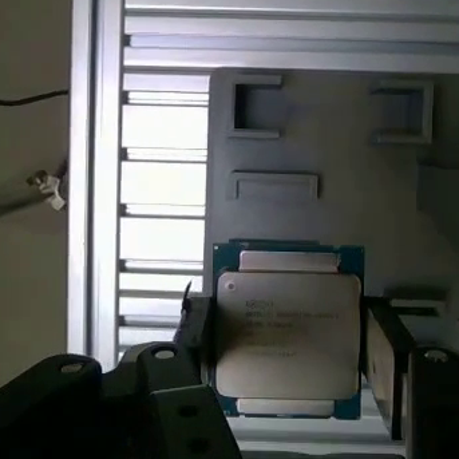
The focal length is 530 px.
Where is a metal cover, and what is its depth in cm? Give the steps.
Location: (288, 328)
Edges: (217, 334), (359, 337)
Size in the image = sqrt((359 - 217)**2 + (337 - 334)**2) = 142 px
Physical size ~ 4.2 cm
Distance from the camera = focal length * physical size / size in the image = 530 * 4.2 / 142 = 15.7 cm
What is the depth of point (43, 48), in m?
1.175
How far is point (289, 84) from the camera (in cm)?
36.2
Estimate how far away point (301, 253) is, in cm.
16.2
